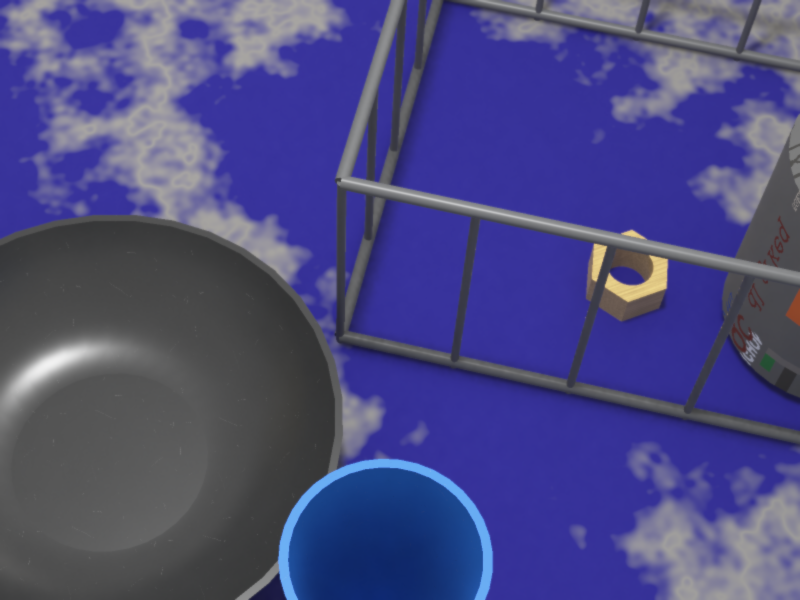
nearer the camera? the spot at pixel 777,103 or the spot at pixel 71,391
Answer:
I'd say the spot at pixel 71,391.
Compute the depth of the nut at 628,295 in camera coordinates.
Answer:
Around 620 millimetres.
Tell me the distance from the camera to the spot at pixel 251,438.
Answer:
589 millimetres from the camera.
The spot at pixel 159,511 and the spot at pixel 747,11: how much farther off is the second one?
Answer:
My estimate is 152 millimetres.
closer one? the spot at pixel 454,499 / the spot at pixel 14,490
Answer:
The spot at pixel 454,499.
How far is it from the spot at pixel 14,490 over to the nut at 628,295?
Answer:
Just about 265 millimetres.
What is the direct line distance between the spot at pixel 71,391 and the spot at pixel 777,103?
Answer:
About 356 millimetres apart.
